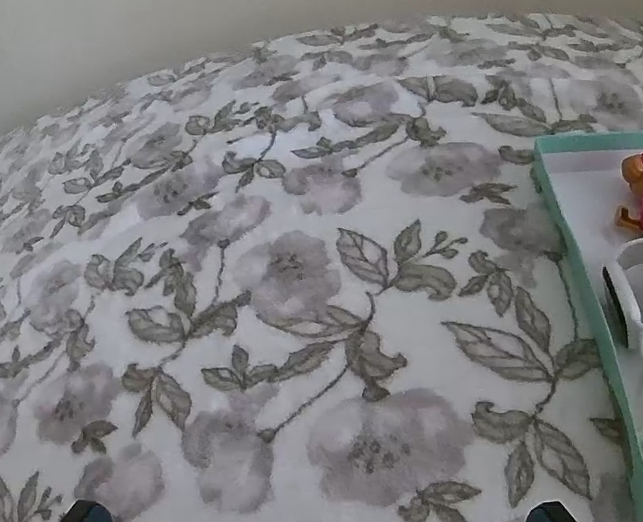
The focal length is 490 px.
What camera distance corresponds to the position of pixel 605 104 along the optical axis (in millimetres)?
335

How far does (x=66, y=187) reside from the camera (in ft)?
1.591

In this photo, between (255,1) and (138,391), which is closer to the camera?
(138,391)

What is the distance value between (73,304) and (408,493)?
11.32 inches

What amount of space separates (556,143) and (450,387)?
175 millimetres

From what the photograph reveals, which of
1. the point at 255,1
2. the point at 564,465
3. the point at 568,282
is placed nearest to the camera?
the point at 564,465

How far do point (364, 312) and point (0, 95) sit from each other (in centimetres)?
78.1

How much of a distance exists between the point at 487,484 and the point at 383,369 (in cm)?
7.9

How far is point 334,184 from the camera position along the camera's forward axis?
34.7cm

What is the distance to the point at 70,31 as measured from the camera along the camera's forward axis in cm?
59.9

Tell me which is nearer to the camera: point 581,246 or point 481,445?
point 481,445

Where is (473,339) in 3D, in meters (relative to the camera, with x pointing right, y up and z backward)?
(0.078, -0.038, -0.241)

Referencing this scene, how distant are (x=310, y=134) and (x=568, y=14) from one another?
35.0cm

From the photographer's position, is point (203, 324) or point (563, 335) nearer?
point (563, 335)

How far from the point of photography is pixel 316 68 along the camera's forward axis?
1.569 ft

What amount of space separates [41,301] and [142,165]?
16.3 centimetres

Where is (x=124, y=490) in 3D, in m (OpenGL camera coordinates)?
(-0.111, -0.123, -0.234)

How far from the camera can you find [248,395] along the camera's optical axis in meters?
0.254

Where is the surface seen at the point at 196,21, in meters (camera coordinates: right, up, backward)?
(-0.159, 0.326, -0.581)

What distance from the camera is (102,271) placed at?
0.358 m

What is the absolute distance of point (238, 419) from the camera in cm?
24.6

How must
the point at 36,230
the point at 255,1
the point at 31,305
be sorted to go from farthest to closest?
the point at 255,1, the point at 36,230, the point at 31,305

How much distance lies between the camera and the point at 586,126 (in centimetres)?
32.5
